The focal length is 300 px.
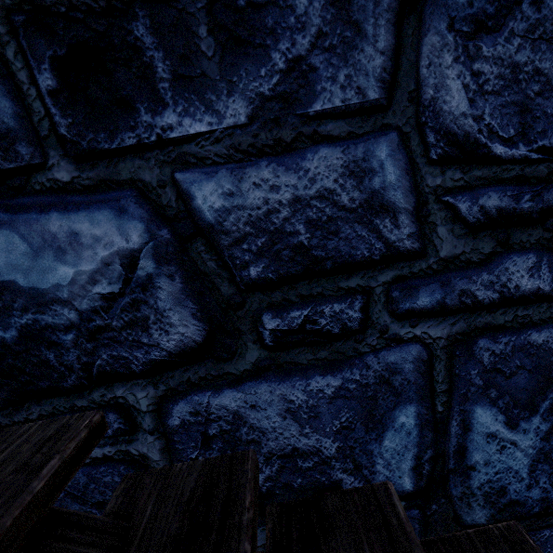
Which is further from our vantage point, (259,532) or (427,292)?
(259,532)

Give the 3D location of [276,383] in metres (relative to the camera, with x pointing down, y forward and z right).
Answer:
(0.34, 0.95, 0.00)

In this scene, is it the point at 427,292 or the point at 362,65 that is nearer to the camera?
the point at 362,65

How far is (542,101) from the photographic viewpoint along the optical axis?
0.80 metres

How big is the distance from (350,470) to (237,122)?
3.82ft

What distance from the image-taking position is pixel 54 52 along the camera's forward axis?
0.75 metres

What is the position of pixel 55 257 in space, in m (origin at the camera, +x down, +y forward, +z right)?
(-0.05, 0.85, -0.62)

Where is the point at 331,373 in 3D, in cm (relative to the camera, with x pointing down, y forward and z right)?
(31, 95, 18)

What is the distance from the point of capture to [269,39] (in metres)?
0.76

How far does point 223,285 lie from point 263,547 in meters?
0.99

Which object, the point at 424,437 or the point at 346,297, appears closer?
the point at 346,297

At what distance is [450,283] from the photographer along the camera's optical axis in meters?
0.90

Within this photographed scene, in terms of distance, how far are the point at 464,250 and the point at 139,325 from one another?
100cm

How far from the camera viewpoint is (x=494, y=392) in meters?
0.98

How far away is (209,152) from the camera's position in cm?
81

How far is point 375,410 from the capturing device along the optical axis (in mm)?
979

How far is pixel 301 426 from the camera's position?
0.98 meters

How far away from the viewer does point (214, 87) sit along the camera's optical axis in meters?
0.78

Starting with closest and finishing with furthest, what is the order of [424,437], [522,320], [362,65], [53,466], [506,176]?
[53,466], [362,65], [506,176], [522,320], [424,437]

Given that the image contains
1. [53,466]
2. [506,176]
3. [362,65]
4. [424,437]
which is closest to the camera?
[53,466]

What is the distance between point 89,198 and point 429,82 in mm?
968

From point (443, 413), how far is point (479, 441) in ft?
0.59

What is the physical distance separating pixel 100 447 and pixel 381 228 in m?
1.12
